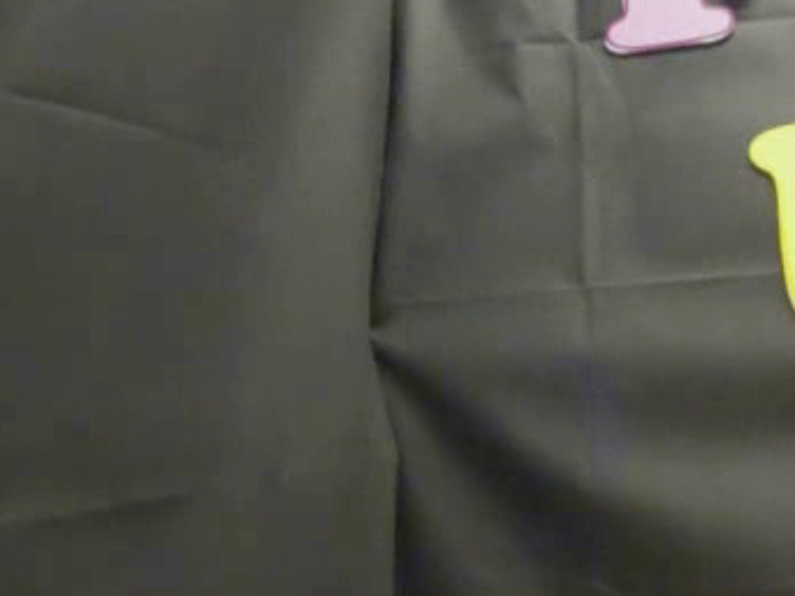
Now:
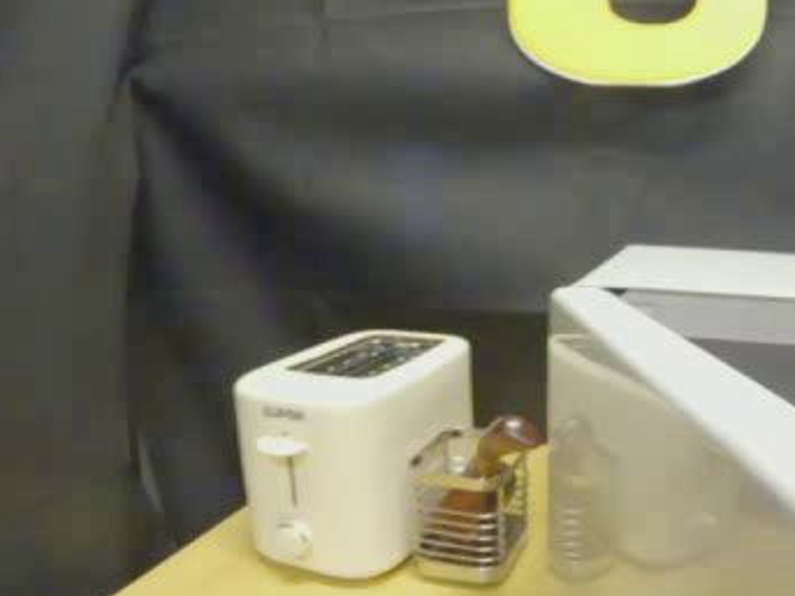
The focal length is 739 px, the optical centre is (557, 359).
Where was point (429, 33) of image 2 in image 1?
[703, 303]
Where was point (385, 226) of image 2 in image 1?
[679, 506]
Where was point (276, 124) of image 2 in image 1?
[549, 399]
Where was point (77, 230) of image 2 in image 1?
[336, 511]
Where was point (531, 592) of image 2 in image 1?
out of view
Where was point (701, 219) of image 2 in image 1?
out of view
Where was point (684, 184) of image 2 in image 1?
out of view
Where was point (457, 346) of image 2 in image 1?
out of view
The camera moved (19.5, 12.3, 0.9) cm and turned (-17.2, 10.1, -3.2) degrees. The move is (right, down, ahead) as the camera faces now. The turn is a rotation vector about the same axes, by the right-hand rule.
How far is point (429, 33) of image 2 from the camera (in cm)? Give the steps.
Same point in image 1: (703, 303)
Lens distortion: too large to triangulate
Estimated depth ≈ 81.6 cm
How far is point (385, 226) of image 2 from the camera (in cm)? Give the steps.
Same point in image 1: (679, 506)
Lens distortion: too large to triangulate
Estimated depth ≈ 87.2 cm
